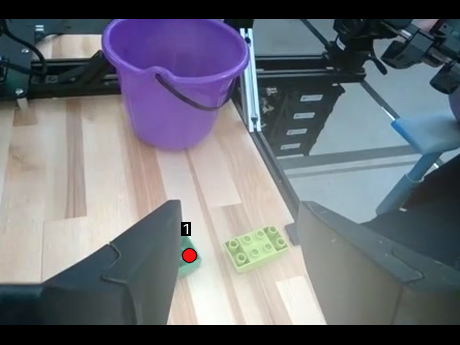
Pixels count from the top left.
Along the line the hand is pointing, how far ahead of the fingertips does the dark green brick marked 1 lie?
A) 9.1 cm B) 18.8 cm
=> B
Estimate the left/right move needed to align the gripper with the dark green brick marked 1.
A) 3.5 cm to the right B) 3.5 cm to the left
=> B
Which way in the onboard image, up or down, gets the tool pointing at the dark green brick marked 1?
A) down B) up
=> A
